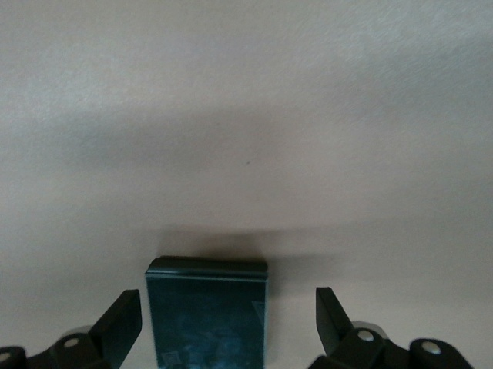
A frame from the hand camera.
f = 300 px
Measure the sideways offset of the phone located at (206,311) from the jaws.
=> 13 millimeters to the left, roughly.
In the image, to point at the phone located at (206,311), up or down for the end effector?
=> The gripper should go down.
Estimate how far from the lens the phone located at (206,311) is.
=> Maybe 173 millimeters.
